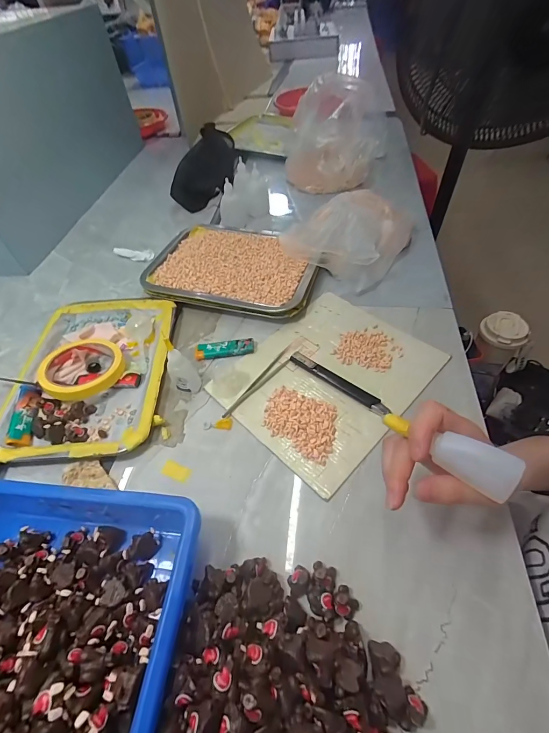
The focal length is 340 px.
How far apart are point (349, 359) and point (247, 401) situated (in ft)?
0.464

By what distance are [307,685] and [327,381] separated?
271 millimetres

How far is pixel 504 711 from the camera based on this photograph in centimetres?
23.5

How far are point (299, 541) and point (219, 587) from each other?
0.080 metres

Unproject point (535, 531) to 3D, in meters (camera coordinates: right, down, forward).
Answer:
(0.243, 0.154, 0.314)

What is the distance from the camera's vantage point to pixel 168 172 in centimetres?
73.1

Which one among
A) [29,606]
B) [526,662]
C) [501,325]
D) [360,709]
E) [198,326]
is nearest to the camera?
[360,709]

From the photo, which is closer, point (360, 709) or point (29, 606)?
point (360, 709)

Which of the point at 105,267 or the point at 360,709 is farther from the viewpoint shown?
the point at 105,267

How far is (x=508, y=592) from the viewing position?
0.896 feet

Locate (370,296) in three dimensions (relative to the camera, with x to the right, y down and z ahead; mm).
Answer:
(144, -105, 505)

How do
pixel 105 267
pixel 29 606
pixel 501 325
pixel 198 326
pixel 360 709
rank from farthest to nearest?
pixel 501 325, pixel 105 267, pixel 198 326, pixel 29 606, pixel 360 709

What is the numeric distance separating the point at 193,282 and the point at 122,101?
1.376 ft

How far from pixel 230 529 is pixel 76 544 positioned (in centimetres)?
13.9

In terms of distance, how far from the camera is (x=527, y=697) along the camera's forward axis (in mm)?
238

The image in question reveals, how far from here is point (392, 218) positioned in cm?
57.3

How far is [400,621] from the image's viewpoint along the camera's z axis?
0.886 ft

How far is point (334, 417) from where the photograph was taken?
381 millimetres

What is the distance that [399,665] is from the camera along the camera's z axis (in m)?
0.249

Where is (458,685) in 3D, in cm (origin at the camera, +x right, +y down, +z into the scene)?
(13.3, 23.0, 24.4)

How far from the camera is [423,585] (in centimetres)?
28.3

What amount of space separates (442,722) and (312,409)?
259 millimetres

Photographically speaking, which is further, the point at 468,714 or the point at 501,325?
the point at 501,325
